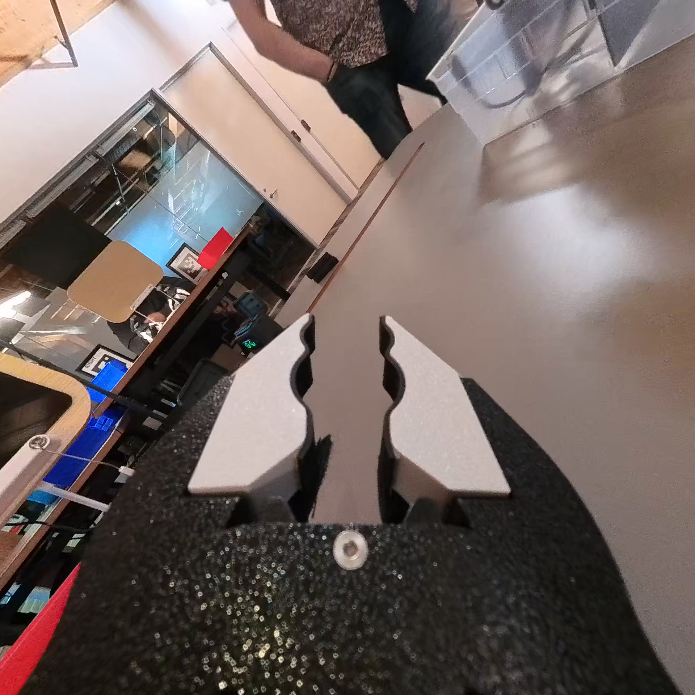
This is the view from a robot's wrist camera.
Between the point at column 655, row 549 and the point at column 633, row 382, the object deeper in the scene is the point at column 633, row 382.
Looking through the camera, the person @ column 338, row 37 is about 89.9 cm away.
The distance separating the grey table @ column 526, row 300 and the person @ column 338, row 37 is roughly 117.9 cm.
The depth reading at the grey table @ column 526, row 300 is 18.2 cm.
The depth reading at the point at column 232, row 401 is 8.4 cm.
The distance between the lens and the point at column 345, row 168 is 441.5 cm.
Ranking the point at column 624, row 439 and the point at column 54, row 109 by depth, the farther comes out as the point at column 54, row 109.
